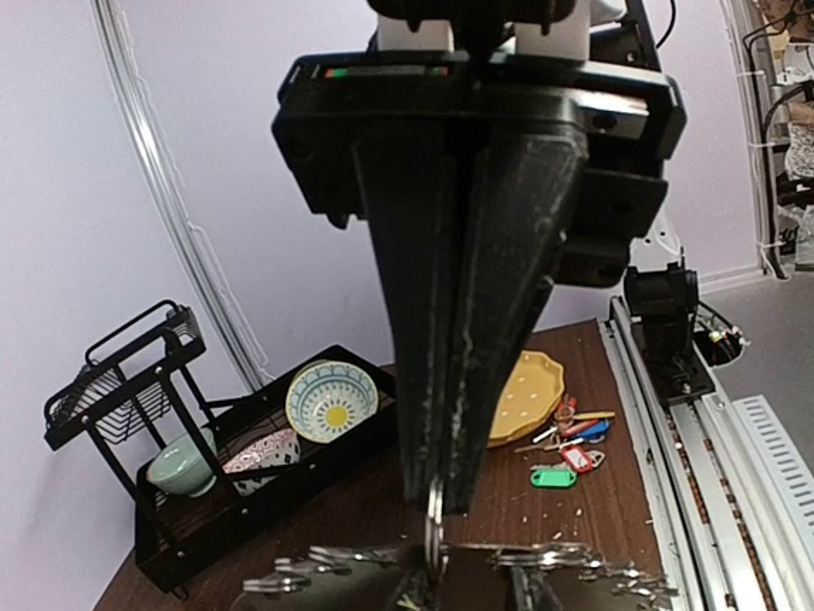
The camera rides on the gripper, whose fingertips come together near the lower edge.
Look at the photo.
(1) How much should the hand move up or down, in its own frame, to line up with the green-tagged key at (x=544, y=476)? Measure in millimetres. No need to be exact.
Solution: down 243
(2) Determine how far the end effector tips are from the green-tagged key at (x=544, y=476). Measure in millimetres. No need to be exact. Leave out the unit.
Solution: 404
